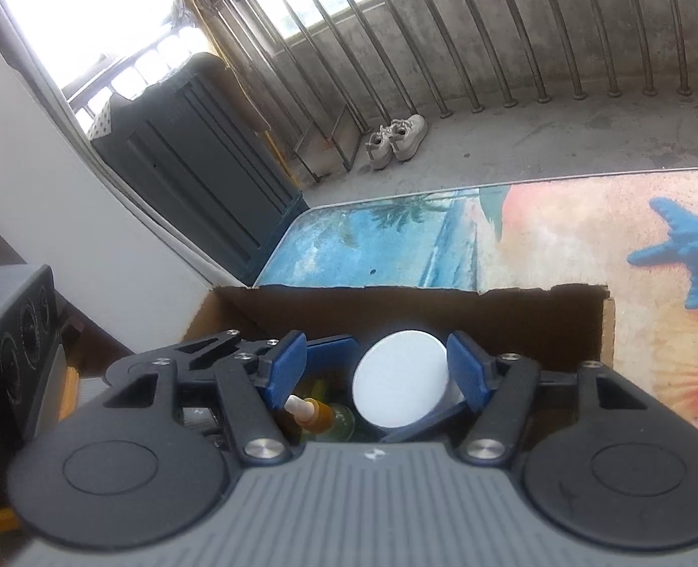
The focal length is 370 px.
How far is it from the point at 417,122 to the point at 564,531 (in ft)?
5.362

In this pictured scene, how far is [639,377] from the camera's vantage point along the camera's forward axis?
19.8 cm

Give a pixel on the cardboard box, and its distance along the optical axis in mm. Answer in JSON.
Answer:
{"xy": [420, 292], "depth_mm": 196}

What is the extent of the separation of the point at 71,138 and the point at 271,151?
2.440 feet

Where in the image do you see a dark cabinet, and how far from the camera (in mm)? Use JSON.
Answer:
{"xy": [184, 160], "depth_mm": 1081}

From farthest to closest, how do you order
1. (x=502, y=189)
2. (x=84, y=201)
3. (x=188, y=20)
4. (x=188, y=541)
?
(x=188, y=20)
(x=84, y=201)
(x=502, y=189)
(x=188, y=541)

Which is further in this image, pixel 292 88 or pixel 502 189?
pixel 292 88

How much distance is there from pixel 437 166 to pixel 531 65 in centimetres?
57.4

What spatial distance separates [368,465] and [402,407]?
0.414 feet

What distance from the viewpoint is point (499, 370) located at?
0.093 meters

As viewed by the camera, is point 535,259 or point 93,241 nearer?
point 535,259

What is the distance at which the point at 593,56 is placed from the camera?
38.11 inches

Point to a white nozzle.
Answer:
(297, 405)

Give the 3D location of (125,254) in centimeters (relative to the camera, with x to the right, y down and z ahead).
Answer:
(-63.0, -6.9, 91.5)

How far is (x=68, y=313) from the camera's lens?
3.722ft

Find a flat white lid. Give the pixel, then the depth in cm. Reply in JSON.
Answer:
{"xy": [399, 384], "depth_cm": 18.3}

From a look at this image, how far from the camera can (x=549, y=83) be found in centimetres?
117.2

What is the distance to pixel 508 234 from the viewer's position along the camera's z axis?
0.347 metres

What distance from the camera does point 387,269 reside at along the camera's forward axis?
16.21 inches

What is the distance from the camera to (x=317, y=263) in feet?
1.581

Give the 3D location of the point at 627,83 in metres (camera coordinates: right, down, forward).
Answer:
(1.042, -0.733, 0.961)
